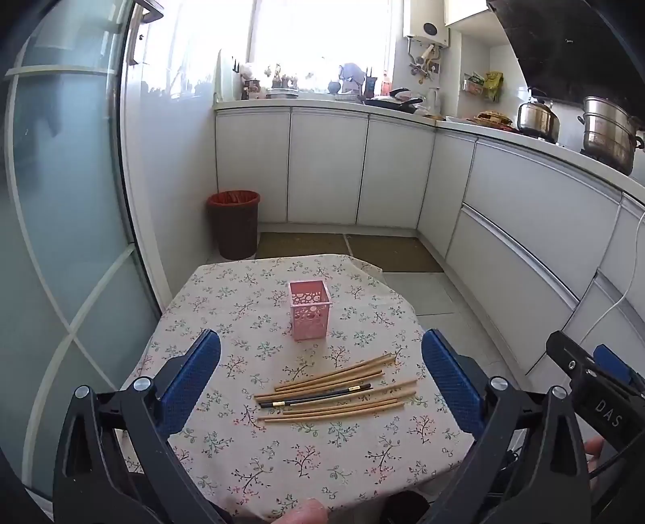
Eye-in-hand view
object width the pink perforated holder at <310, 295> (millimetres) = 71
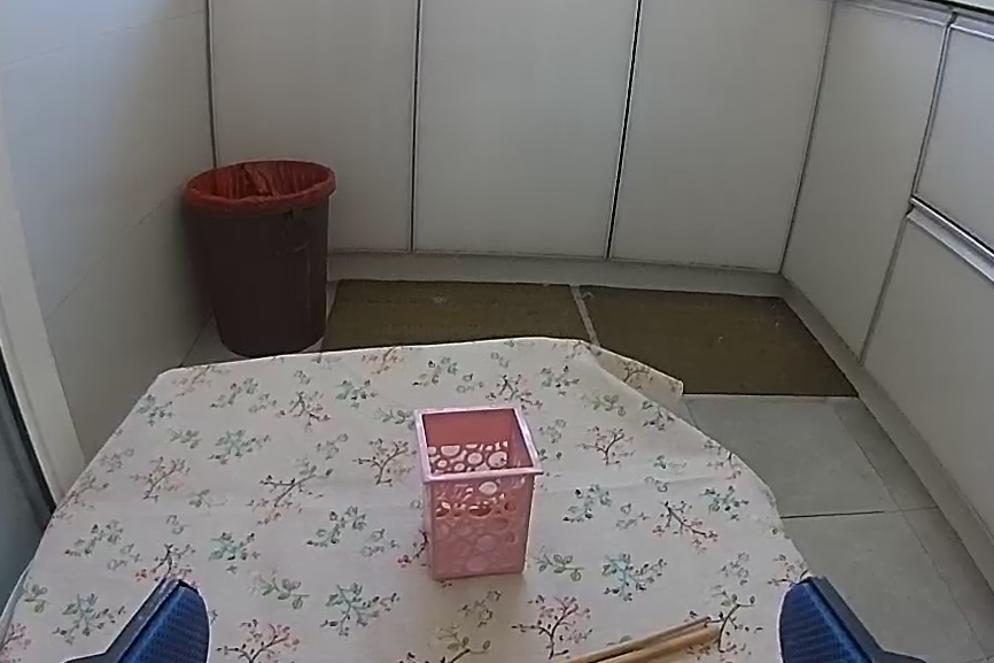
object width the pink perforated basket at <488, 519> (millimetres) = 72
